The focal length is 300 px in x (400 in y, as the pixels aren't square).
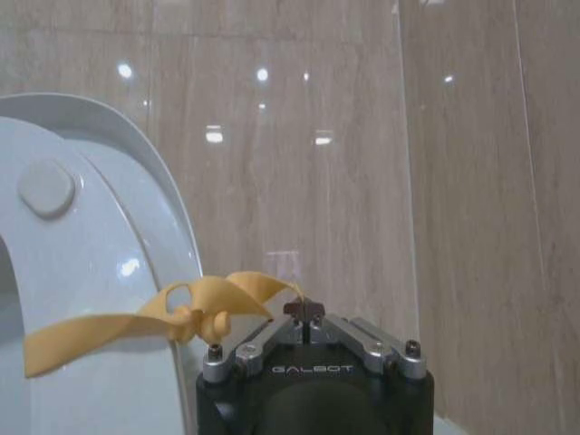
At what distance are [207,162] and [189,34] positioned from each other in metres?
0.201

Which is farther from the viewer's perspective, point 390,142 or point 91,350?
point 390,142

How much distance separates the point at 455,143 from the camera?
0.459 metres

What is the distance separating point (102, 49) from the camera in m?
0.541

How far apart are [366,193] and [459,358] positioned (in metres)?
0.246

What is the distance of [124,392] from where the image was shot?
6.02 inches

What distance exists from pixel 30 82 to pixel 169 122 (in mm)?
256

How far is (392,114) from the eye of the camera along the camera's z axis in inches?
21.35

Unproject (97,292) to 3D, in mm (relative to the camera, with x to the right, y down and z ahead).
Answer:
(-111, 30, 164)

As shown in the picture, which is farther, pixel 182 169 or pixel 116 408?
pixel 182 169

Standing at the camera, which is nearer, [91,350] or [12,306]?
[91,350]

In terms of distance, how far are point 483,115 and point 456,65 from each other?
0.290 ft

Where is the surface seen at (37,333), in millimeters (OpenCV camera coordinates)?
(-134, 44, 151)

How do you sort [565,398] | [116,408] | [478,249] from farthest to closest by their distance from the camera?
[478,249], [565,398], [116,408]

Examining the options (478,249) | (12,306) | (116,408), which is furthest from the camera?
(478,249)

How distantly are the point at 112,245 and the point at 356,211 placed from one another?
0.399 meters

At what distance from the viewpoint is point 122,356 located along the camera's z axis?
0.517 feet

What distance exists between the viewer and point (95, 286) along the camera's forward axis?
0.165m

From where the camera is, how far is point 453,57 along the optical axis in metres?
0.457

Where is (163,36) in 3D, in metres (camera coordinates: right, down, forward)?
(-0.247, -0.262, 0.553)

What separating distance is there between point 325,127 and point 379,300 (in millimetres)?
246

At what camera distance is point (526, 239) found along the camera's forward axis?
34.0cm

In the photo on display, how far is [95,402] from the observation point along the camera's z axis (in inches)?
5.89
